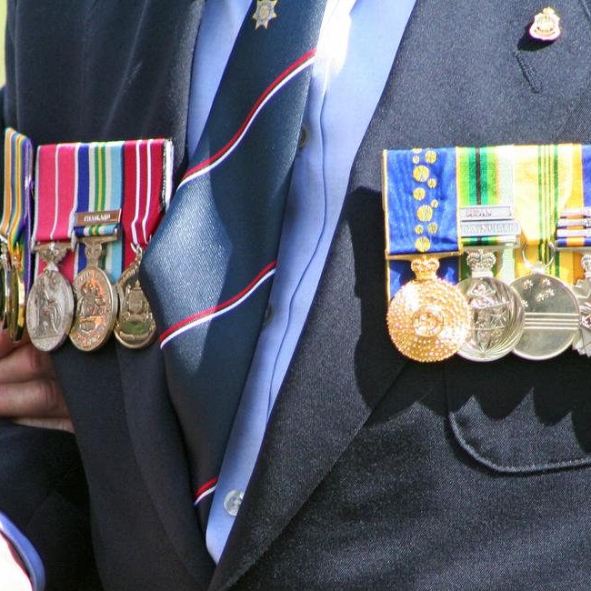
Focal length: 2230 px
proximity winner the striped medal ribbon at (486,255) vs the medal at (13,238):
striped medal ribbon
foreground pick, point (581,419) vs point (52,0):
point (581,419)
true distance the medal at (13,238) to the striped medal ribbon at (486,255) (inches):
10
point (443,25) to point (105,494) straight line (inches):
10
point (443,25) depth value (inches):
37
